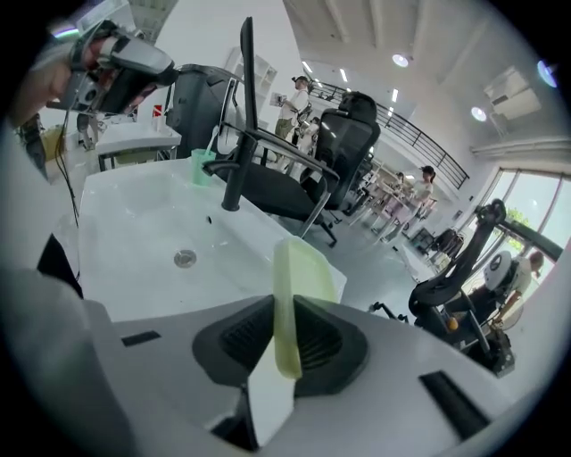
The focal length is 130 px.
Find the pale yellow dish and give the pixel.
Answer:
(302,269)

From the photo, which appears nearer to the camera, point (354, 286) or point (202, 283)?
point (202, 283)

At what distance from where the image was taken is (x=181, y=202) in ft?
1.096

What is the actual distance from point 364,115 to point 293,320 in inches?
39.10

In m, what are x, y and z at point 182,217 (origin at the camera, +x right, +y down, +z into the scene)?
(-0.320, -0.035, 0.348)

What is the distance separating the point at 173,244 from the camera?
0.307 metres

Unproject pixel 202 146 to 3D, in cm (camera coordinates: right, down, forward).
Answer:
(-81.7, -78.5, 104.3)

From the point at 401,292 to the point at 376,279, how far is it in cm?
50.4

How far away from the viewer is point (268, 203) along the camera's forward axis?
19.43 inches

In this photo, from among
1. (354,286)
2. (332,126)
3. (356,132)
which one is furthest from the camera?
(354,286)

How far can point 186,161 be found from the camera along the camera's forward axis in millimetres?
420

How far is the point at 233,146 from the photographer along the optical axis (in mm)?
1317

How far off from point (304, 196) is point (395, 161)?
591.6cm

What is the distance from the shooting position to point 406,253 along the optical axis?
2.407 metres

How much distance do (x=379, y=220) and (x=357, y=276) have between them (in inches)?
78.29

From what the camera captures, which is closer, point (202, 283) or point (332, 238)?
point (202, 283)

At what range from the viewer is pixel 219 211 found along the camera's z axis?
1.017 ft

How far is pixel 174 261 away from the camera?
28.0 cm
